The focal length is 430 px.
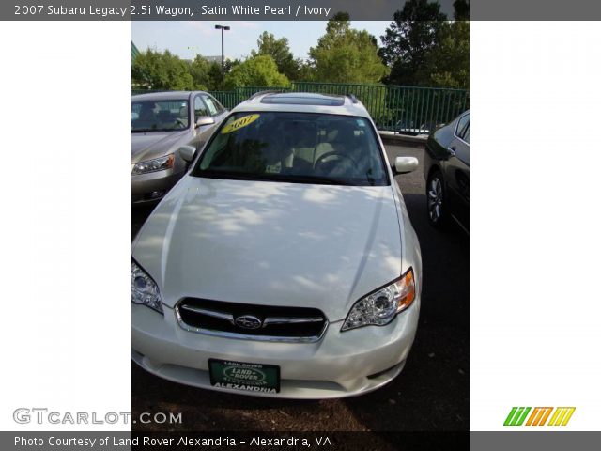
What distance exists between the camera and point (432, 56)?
42.9 meters

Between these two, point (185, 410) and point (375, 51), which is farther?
point (375, 51)

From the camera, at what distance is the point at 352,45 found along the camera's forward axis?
38062mm

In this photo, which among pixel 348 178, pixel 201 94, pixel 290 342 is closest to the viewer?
pixel 290 342

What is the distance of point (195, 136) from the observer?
6.16 meters

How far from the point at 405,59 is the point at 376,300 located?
184 ft

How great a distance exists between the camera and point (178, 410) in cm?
243

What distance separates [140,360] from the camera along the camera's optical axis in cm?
232

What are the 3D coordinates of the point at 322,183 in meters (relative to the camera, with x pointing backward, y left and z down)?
(-3.24, -0.17, -0.31)

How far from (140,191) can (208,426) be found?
3.44 metres

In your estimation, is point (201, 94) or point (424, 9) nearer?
point (201, 94)

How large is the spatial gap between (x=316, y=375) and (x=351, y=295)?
43 centimetres

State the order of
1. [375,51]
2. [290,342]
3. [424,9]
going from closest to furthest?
[290,342] < [375,51] < [424,9]

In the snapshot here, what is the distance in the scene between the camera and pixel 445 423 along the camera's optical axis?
94.1 inches

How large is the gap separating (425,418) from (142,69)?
3558 cm

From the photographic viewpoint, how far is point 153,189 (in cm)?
518

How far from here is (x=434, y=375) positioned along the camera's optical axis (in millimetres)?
2742

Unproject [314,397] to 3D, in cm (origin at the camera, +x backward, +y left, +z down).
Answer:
(-215, -7, 86)

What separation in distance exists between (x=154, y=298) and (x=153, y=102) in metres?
5.15

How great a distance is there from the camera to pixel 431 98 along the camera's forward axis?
1157cm

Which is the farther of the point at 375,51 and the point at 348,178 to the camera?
the point at 375,51

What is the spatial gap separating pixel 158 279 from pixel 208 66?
1866 inches

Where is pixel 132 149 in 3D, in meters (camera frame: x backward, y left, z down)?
(-5.37, 2.08, -0.94)
